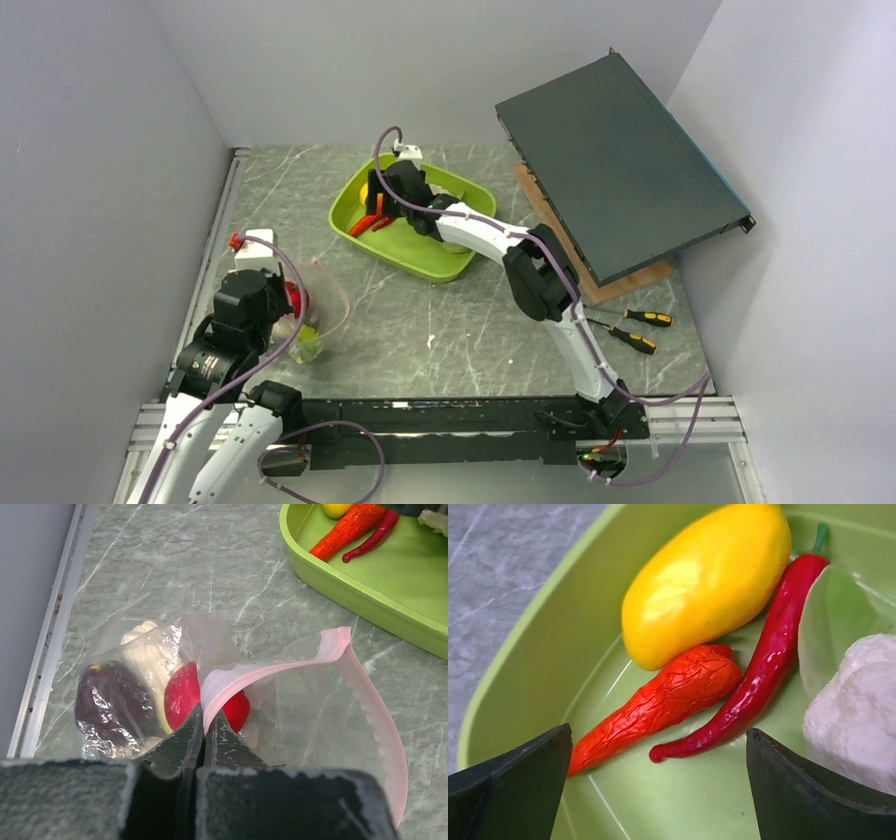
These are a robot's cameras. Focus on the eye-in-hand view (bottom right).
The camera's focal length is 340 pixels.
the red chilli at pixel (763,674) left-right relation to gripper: right
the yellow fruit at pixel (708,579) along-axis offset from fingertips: 8.3 cm
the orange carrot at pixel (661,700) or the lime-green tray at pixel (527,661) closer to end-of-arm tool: the orange carrot
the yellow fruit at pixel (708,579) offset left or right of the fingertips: right: 2.6 cm
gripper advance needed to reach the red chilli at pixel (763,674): 4.8 cm
